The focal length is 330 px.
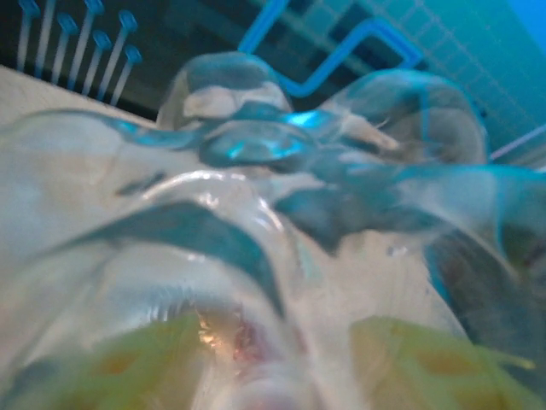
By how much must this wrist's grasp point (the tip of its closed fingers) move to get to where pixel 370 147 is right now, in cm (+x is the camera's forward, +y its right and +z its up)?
(10.9, 5.8, 6.9)

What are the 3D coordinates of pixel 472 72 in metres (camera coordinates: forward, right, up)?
(0.515, 0.312, 0.207)

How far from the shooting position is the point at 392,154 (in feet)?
0.665

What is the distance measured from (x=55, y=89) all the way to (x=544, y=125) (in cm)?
84.4

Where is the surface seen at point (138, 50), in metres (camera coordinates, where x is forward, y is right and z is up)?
(0.416, -0.170, 0.194)

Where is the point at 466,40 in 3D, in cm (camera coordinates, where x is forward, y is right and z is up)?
(46.6, 27.4, 23.2)

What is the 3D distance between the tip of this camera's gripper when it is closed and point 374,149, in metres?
0.143

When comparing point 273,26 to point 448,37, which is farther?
point 448,37

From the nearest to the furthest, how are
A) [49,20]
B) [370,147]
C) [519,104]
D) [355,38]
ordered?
1. [370,147]
2. [49,20]
3. [355,38]
4. [519,104]

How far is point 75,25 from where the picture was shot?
0.380 metres

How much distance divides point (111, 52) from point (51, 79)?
92mm

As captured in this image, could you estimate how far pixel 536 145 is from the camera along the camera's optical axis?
694mm

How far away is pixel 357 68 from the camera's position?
48.3 cm

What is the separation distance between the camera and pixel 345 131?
203mm

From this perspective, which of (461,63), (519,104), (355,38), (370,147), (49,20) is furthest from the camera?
(519,104)

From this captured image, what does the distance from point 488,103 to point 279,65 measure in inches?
15.26

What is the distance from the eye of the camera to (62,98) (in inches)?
16.63

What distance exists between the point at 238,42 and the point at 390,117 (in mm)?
294

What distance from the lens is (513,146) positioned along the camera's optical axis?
2.262 feet

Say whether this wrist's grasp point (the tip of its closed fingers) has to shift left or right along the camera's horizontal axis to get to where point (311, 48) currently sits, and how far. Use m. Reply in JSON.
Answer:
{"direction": "right", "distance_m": 0.051}

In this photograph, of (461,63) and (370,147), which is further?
(461,63)

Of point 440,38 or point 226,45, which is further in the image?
point 440,38

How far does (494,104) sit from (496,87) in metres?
0.041

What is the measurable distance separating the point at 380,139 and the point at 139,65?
362 mm

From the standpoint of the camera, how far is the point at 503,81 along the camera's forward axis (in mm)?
538

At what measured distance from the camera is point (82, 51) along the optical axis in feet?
1.333
